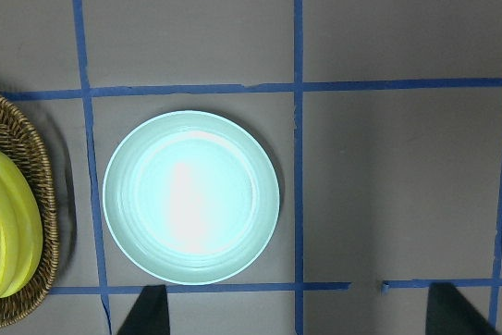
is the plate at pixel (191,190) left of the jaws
yes

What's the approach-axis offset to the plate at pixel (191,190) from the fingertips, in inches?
13.3

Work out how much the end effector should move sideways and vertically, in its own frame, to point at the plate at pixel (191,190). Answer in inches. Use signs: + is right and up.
(-4.1, -1.2)

